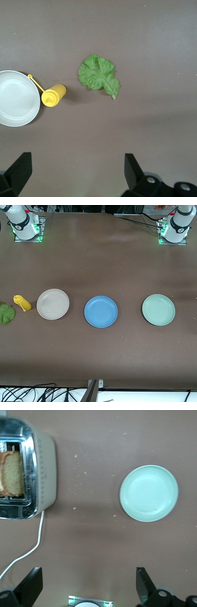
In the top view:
Not the length, the width: how wide is the ruffled green lettuce leaf at (99, 76)? [mm]
Answer:
145
How far do you reckon the yellow squeeze bottle at (53, 95) is from the ruffled green lettuce leaf at (99, 76)? [mm]
Answer:
191
Of the yellow squeeze bottle at (53, 95) and the ruffled green lettuce leaf at (99, 76), which lies nearer to the camera?
Answer:
yellow squeeze bottle
